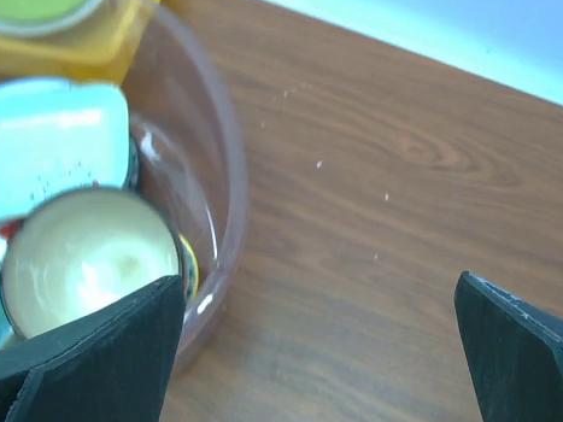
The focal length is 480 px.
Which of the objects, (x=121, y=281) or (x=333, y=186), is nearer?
(x=121, y=281)

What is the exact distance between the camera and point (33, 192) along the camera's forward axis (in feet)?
1.513

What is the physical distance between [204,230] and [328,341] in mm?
172

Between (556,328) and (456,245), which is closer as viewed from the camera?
(556,328)

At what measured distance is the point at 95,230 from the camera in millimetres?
389

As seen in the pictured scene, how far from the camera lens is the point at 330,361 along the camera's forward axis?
44.4 cm

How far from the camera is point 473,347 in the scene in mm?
127

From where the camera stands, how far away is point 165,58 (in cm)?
46.3

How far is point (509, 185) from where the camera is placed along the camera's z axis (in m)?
0.534

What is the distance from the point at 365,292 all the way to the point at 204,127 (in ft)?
0.745

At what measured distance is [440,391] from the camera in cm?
42.9

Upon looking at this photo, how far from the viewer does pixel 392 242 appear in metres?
0.500

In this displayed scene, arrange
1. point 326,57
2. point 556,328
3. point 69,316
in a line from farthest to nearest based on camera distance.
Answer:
point 326,57
point 69,316
point 556,328

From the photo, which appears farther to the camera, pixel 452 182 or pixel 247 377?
pixel 452 182

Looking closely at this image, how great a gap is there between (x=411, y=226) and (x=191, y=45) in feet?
0.937

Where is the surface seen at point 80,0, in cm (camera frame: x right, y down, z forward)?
(-19.0, -19.9, 47.0)

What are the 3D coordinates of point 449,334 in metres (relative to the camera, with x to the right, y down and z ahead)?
(0.166, 0.123, 0.454)

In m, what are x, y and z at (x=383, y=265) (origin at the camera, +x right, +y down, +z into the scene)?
(0.107, 0.058, 0.488)

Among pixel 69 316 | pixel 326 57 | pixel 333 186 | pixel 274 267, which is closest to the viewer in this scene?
pixel 69 316

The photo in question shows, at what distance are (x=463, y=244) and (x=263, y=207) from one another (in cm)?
22.1

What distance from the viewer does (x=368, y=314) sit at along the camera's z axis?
46.5 centimetres

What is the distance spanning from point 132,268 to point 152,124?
224mm

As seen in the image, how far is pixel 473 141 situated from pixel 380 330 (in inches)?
10.46
